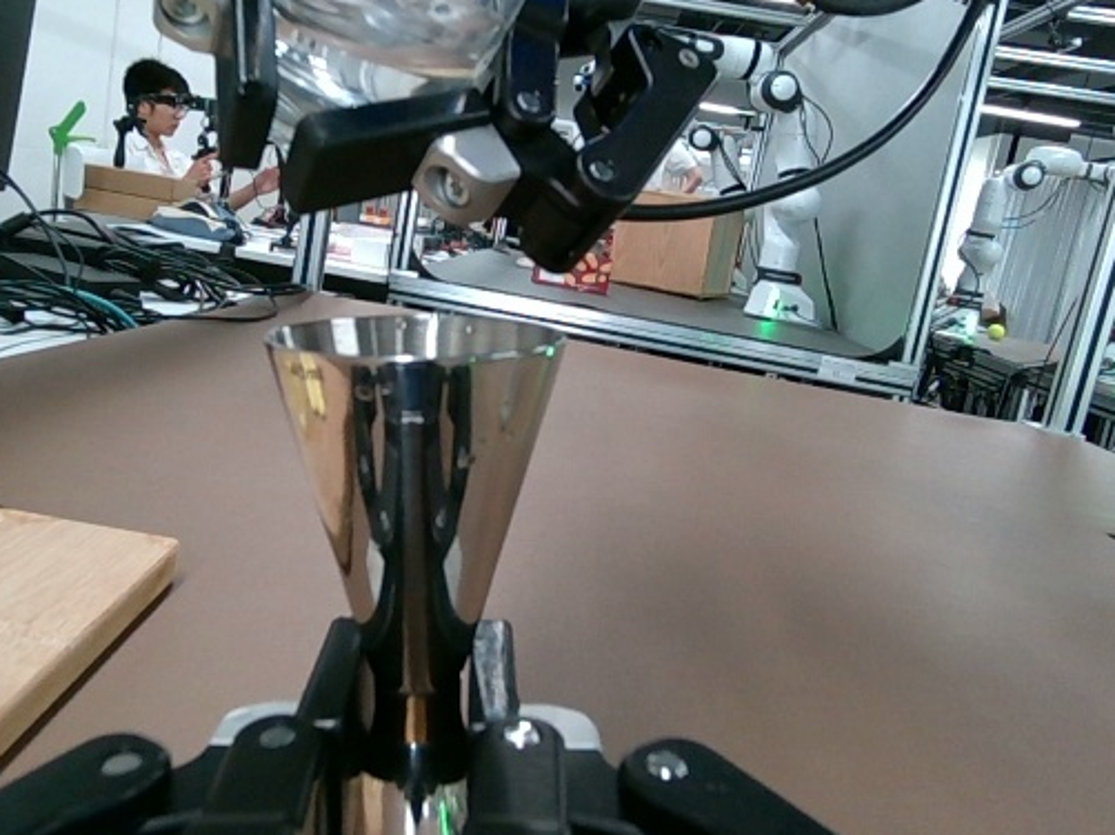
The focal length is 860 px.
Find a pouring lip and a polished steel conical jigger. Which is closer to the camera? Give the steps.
Pouring lip: at (385, 336), depth ≈ 13.9 cm
Polished steel conical jigger: at (414, 411), depth ≈ 10.9 cm
Depths: 10.9 < 13.9
Closer to the camera: polished steel conical jigger
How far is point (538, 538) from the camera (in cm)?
50.3
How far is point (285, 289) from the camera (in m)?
1.351
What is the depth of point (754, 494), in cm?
67.5
